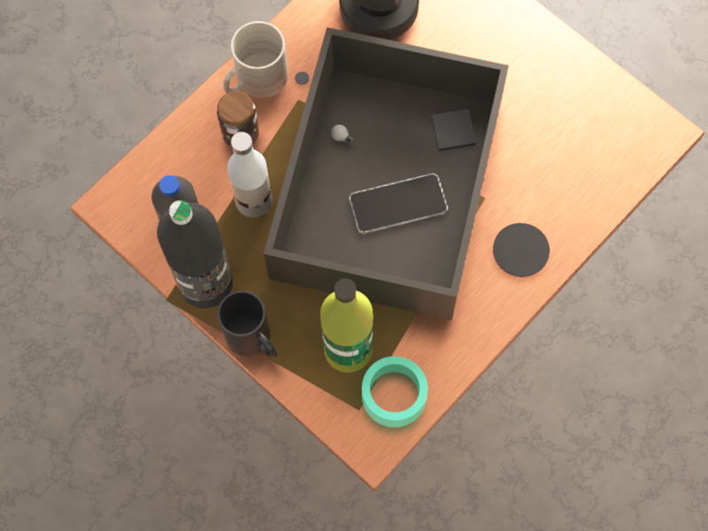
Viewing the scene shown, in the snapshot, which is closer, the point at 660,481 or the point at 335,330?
the point at 335,330

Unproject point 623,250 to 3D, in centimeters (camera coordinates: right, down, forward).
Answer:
(57.3, -3.1, 286.6)

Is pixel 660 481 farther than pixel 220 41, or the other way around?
pixel 220 41

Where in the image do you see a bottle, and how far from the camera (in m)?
(249,178), 2.058 m

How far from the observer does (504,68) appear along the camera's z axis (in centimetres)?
215.0

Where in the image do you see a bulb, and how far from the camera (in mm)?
[341,134], 2217 mm

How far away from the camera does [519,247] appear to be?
217.4 cm

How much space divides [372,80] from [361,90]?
2.7cm

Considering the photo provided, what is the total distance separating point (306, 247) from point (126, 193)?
1.024 ft

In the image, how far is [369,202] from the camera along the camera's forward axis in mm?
2193

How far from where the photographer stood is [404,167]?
7.290 ft

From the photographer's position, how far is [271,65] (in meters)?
2.173

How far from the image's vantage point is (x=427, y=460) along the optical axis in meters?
2.721

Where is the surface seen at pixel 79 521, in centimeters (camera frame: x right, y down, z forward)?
(-54.7, 51.0, 268.7)

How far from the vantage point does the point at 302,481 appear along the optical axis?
2709mm

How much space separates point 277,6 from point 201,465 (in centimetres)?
106.1

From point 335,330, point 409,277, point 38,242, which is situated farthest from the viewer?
point 38,242

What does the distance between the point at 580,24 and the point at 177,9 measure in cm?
91.4

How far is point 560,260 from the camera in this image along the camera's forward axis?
2170 millimetres
